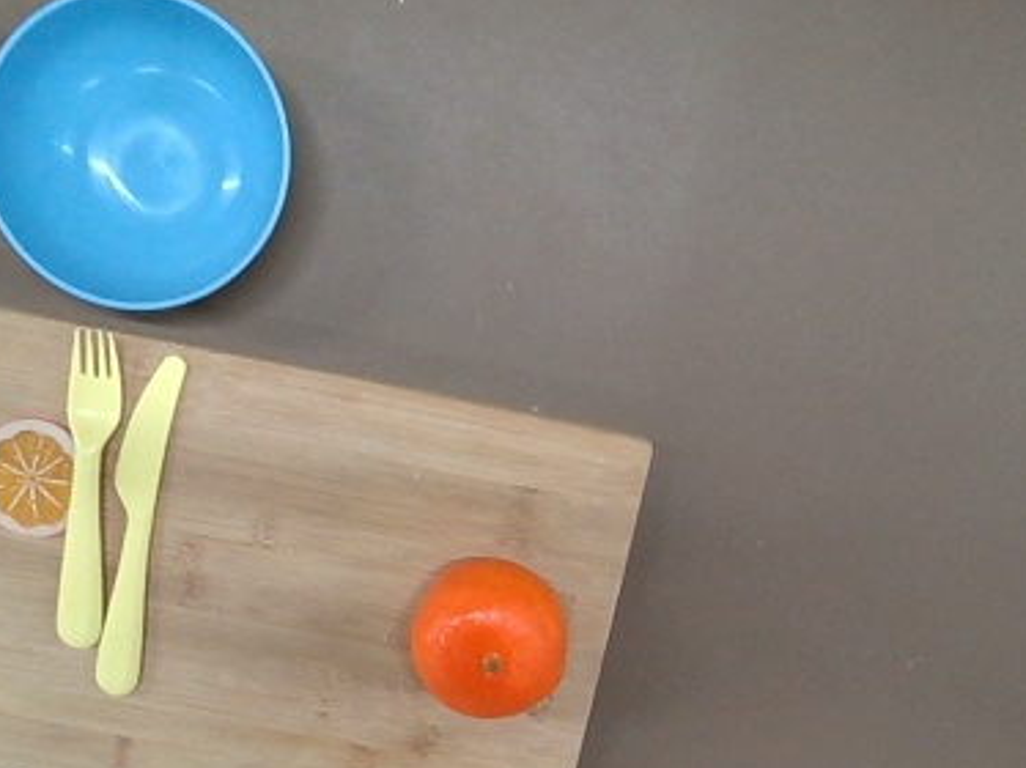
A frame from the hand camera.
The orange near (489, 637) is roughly 74 millimeters across.
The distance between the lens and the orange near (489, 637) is 482 millimeters.
